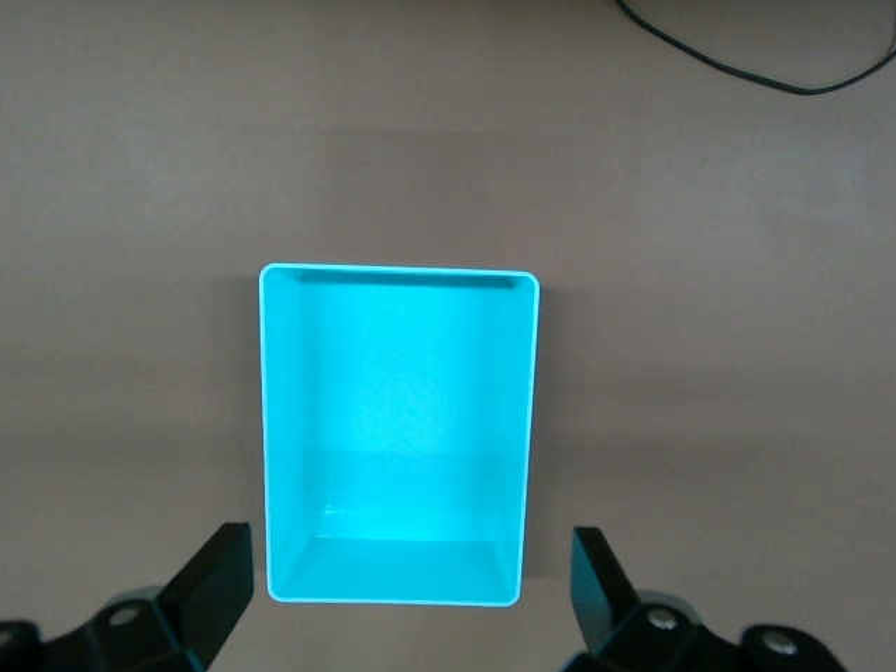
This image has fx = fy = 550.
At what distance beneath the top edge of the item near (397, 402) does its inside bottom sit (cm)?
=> 10.7
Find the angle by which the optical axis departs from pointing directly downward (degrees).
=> 9
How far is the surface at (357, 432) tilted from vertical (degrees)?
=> 90
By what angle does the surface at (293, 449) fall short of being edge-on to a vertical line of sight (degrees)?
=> 4
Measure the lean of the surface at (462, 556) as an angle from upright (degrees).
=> 0
